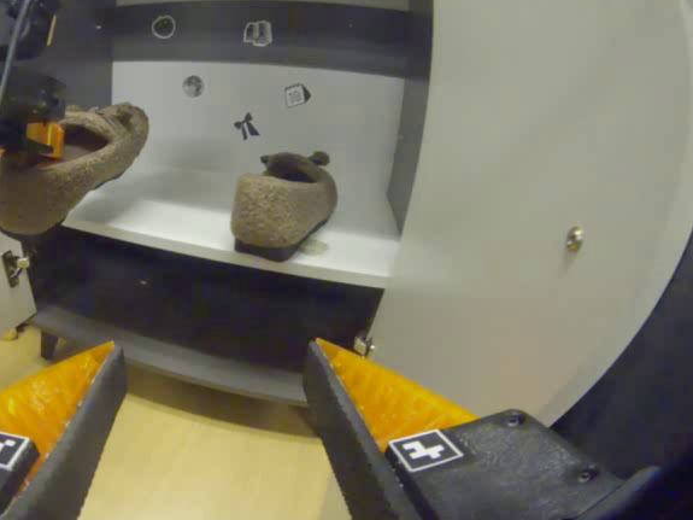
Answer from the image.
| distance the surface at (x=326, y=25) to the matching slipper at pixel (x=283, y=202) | 38.7cm |
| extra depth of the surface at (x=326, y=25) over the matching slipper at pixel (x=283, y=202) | 16.9cm |
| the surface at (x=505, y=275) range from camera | 16.5cm |
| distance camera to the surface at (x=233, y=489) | 39.7cm |
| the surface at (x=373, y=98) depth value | 55.1cm |
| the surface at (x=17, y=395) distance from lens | 8.0cm |
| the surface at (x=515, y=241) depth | 16.0cm |
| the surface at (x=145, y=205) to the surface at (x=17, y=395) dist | 40.8cm |
